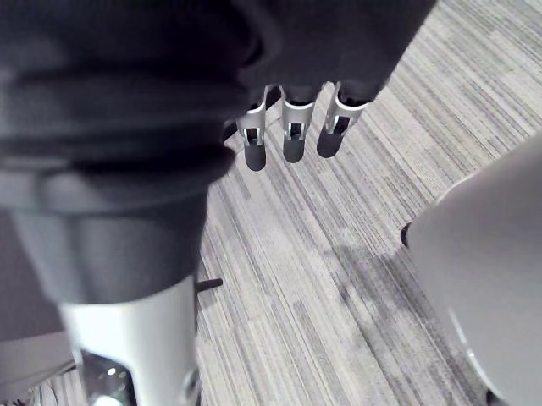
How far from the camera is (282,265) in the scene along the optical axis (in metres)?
0.664

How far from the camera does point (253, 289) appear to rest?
0.692m

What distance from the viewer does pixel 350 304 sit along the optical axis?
0.573 m

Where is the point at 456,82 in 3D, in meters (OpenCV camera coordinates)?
(0.419, -0.284, 0.552)

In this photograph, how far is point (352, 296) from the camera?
573 millimetres

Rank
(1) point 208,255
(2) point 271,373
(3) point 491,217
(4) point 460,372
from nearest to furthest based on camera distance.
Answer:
1. (3) point 491,217
2. (4) point 460,372
3. (2) point 271,373
4. (1) point 208,255

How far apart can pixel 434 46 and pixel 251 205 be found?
0.581m

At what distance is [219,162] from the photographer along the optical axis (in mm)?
66

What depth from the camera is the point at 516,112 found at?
490mm

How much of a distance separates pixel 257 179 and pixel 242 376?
20.74 inches

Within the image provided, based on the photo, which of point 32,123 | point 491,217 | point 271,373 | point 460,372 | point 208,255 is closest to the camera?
point 32,123

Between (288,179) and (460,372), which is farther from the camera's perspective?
(288,179)

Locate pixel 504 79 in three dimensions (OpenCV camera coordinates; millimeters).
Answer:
(490, -273, 510)

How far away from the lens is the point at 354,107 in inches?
4.86

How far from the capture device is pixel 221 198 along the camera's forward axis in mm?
812

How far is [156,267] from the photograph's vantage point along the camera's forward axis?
65 millimetres

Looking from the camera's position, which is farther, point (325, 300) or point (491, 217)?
point (325, 300)

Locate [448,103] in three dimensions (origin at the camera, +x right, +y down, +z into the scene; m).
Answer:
(0.400, -0.237, 0.551)

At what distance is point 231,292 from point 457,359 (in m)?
0.519

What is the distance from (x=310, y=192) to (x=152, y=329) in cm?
62.4

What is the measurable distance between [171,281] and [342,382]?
0.627m

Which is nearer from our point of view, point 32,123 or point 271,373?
point 32,123
